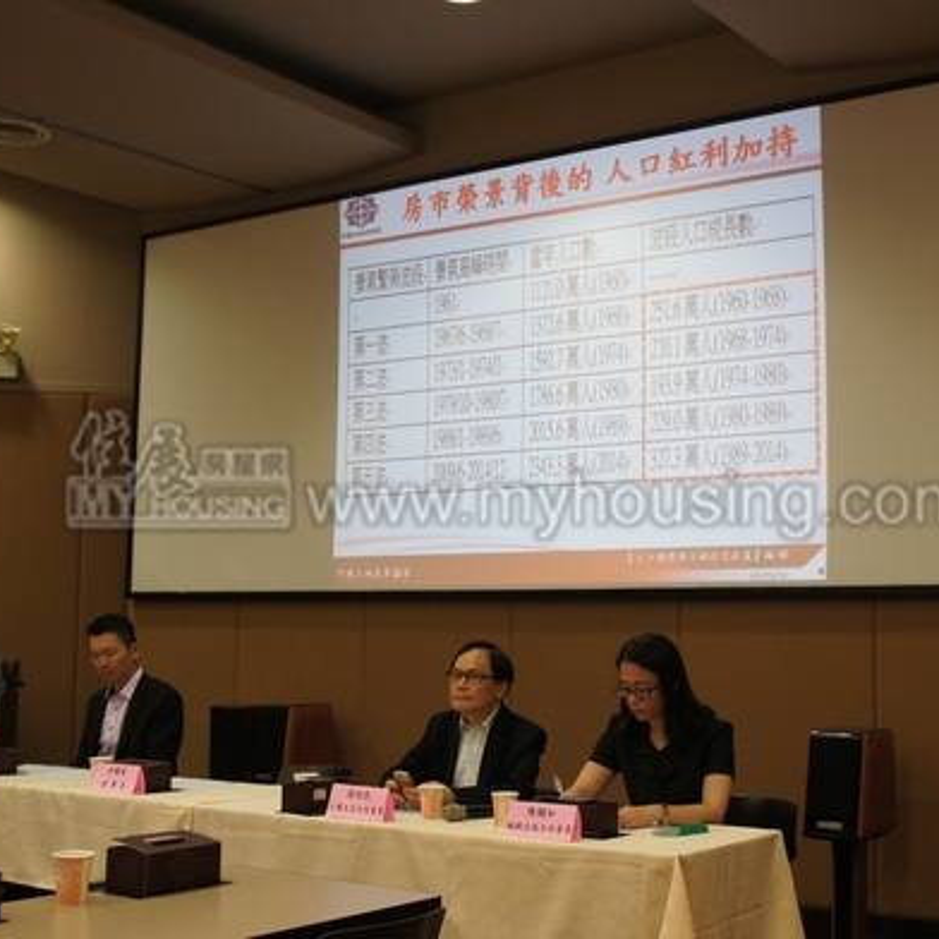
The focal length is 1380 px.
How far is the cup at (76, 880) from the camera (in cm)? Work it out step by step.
Edge pixels: (73, 849), (73, 905)
True size ~ 11.2 cm
Size in the image = 905 - 849 = 56 px
Depth = focal length * true size / size in the image = 1380 * 11.2 / 56 = 276.0 cm
